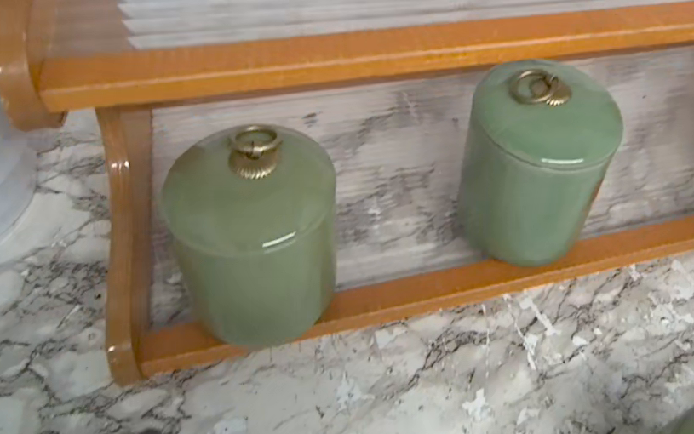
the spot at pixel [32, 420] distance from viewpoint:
31.7 centimeters.
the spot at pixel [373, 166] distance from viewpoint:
39.1 centimeters.
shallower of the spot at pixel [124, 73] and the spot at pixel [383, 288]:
The spot at pixel [124, 73].
